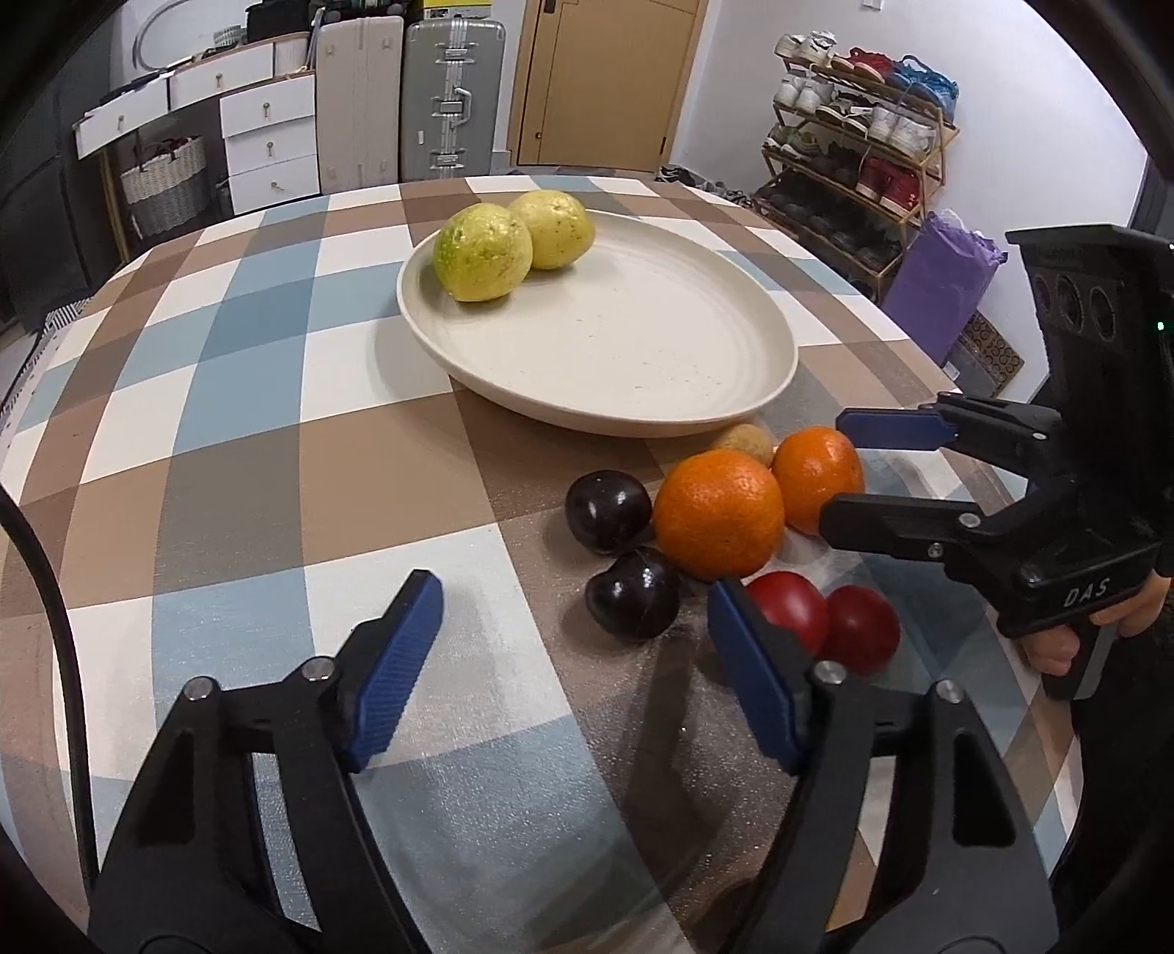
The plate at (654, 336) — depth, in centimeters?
22.1 centimeters, roughly.
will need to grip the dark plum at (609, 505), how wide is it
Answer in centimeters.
2.5 centimeters wide.
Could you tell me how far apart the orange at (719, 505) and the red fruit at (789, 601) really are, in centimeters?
It's about 3.4 centimeters.
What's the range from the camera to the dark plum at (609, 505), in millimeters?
About 130 millimeters from the camera.
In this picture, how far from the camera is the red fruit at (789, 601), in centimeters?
I'd estimate 10.9 centimeters.
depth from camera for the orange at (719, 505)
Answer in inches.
It's about 4.7 inches away.
